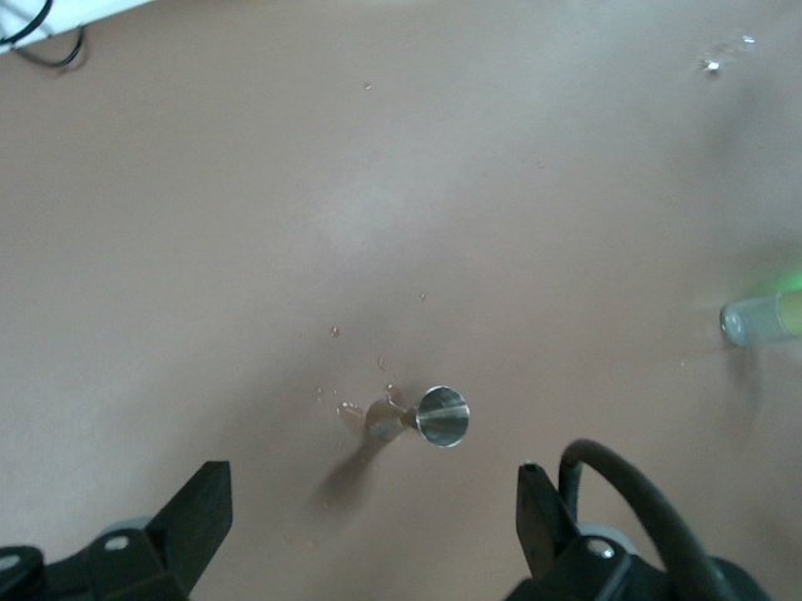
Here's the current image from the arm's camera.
Within 3 centimetres, is the end effector aimed at the metal jigger seen at x=441, y=413? nope
What is the forward (approach-axis) distance from the jaw tips to the metal jigger seen at x=441, y=413? No need to be exact. 23 centimetres
